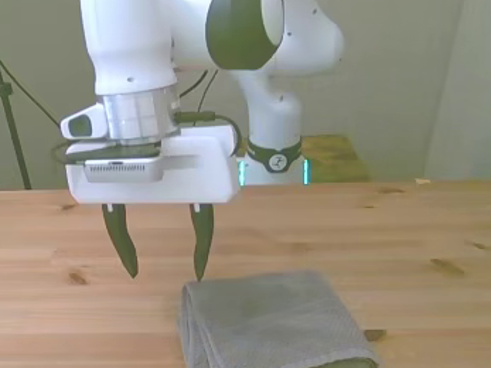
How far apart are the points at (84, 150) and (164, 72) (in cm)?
12.7
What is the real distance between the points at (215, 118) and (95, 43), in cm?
14.0
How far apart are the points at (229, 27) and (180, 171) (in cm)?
15.4
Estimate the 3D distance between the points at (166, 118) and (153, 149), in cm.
3.6
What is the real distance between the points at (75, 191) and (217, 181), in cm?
17.5
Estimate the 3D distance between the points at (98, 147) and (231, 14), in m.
0.195
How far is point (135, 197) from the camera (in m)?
0.628
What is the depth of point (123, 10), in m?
0.527
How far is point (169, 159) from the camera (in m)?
0.598
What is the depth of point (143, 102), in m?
0.559
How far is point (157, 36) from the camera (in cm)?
54.8
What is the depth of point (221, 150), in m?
0.573
